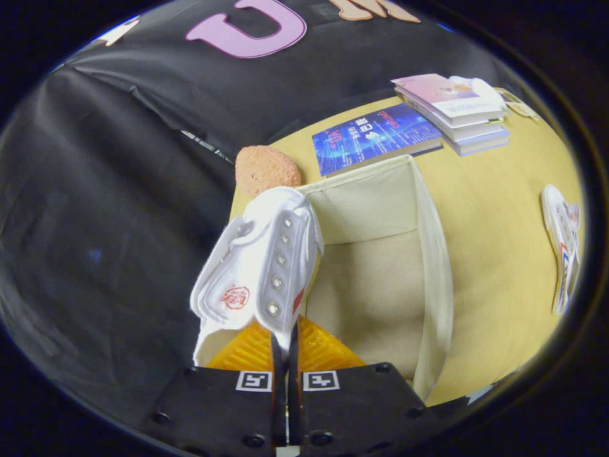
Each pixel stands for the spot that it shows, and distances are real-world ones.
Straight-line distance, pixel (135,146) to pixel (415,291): 817 mm.
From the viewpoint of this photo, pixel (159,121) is 509 mm away.
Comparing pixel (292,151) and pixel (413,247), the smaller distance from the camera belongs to pixel (413,247).
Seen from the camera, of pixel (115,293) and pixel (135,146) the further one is pixel (135,146).
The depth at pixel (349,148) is 395 mm.
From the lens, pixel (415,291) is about 249 mm away.
